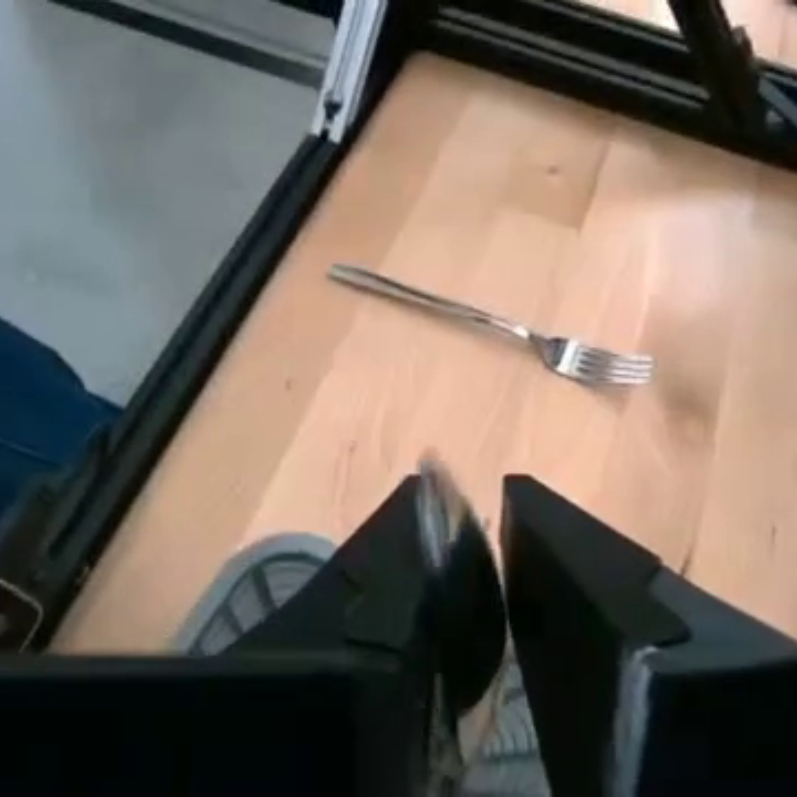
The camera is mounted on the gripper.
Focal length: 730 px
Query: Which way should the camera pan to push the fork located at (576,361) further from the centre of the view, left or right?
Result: left
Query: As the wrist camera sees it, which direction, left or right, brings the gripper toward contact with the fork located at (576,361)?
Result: right
